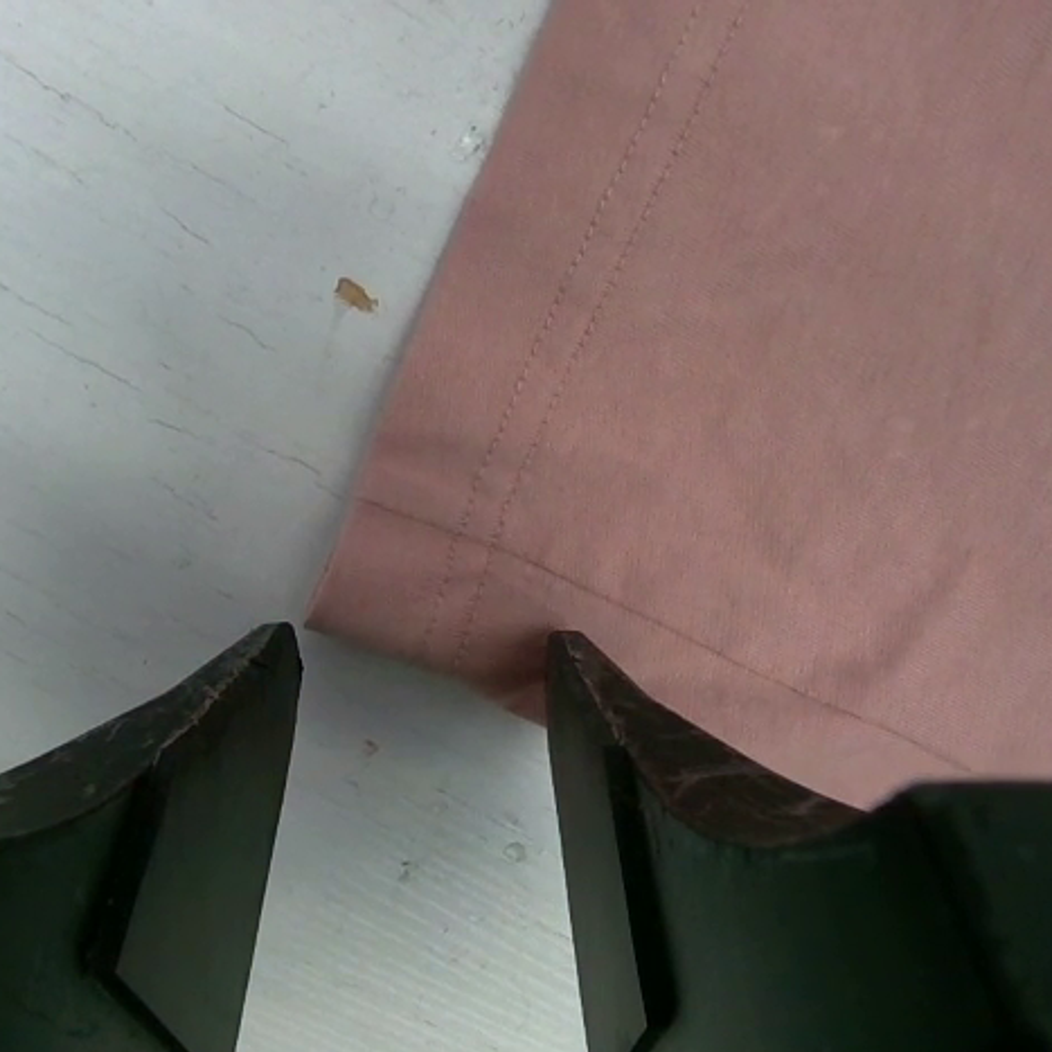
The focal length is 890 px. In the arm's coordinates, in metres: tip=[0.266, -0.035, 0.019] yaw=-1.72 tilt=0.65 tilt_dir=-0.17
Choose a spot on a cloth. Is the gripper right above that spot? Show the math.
Cloth: pixel (789, 395)
Spot straight below the gripper: (418, 636)
Offset right in the image ≈ 0.060 m
Offset up in the image ≈ 0.042 m
Image right, in the arm's axes = (cos(yaw), sin(yaw)) = (cos(-1.72), sin(-1.72)) = (-0.149, -0.989)
Image up, in the arm's axes = (-sin(yaw), cos(yaw)) = (0.989, -0.149)
Move = offset right * image right + offset up * image up = 0.060 * (-0.149, -0.989) + 0.042 * (0.989, -0.149) = (0.033, -0.066) m
Goal = tip + move = (0.266, -0.035) + (0.033, -0.066) = (0.299, -0.101) m
Length of the move = sqrt(0.033^2 + (-0.066)^2) = 0.074 m
Lined up (within 0.02 m)? 0.074 >= 0.02, so no
